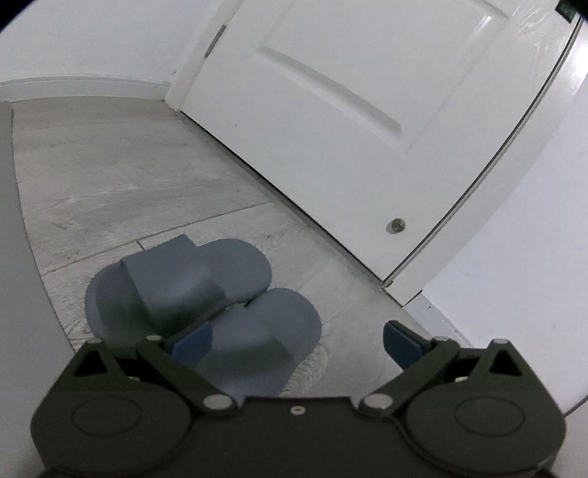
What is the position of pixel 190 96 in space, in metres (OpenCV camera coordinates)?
(-0.351, -0.507, 0.724)

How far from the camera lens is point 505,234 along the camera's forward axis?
0.486 m

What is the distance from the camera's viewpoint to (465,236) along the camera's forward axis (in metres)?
0.524

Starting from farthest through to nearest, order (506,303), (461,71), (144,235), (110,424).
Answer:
(506,303)
(461,71)
(144,235)
(110,424)

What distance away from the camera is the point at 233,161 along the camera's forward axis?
69.7cm

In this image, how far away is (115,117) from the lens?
1.775 ft

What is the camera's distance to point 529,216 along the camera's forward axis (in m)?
0.447

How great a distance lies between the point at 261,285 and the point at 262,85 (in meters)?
0.537

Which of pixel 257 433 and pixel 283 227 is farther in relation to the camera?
pixel 283 227

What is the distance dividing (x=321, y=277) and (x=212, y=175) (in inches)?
13.02

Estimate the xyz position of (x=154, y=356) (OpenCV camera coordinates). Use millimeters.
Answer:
(-48, 33, 77)

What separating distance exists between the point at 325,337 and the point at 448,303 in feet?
1.157

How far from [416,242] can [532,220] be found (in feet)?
0.944

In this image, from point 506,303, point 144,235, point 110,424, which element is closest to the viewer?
point 110,424

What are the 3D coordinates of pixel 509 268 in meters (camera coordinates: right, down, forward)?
(0.470, 0.027, 0.499)

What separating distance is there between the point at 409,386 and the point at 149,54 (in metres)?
0.992

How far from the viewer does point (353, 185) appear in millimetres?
606

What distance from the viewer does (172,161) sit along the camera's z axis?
21.38 inches

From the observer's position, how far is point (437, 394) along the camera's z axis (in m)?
0.058

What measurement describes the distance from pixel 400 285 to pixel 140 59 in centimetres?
100.2

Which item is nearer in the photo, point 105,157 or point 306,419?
point 306,419

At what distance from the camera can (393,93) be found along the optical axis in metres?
0.500
